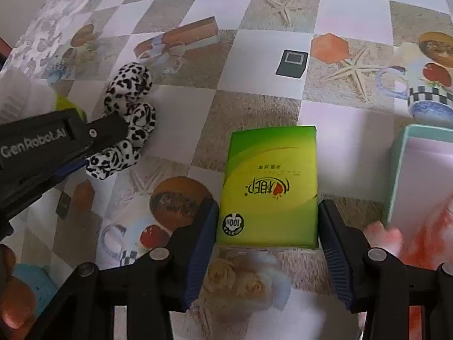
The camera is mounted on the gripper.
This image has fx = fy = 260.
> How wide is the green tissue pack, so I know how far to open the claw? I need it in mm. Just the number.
44
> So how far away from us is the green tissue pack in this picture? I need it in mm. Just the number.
116
